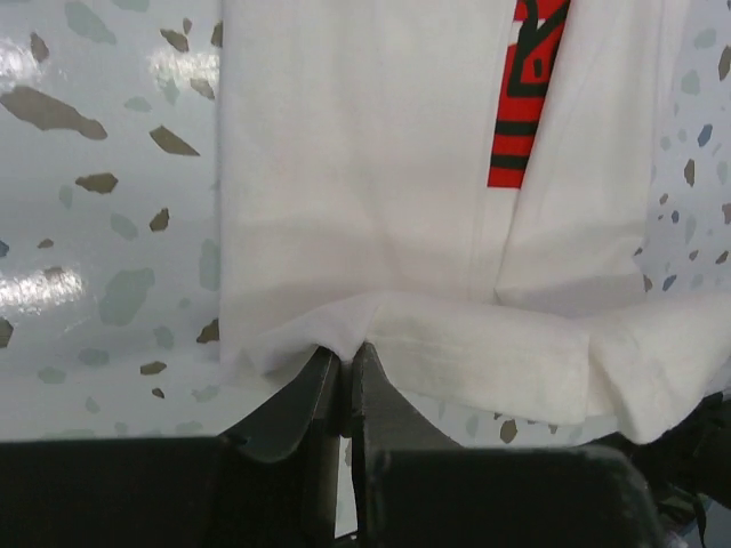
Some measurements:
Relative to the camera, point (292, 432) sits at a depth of 0.077 metres.
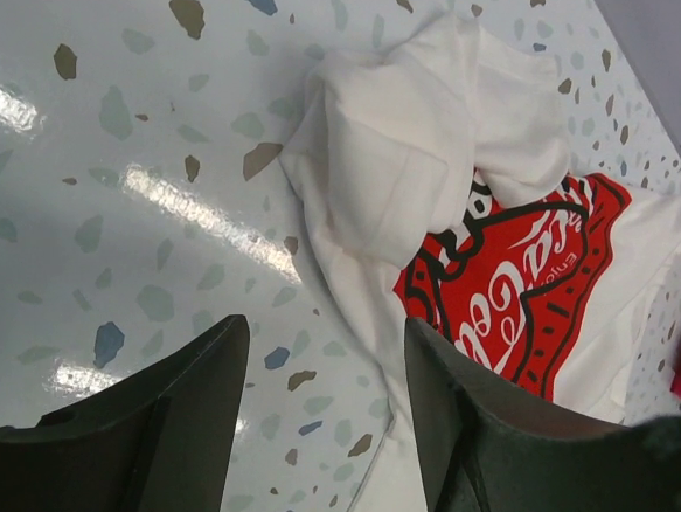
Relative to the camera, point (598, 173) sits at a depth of 0.379 metres.
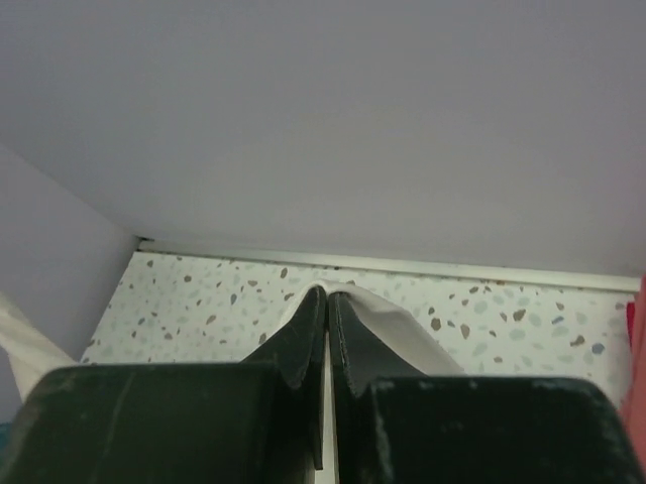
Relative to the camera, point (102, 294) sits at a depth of 0.828 metres.
